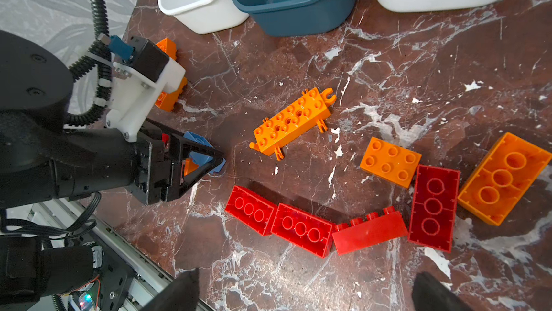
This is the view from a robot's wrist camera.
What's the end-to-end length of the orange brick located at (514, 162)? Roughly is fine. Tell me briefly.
Roughly 7 centimetres at its longest.

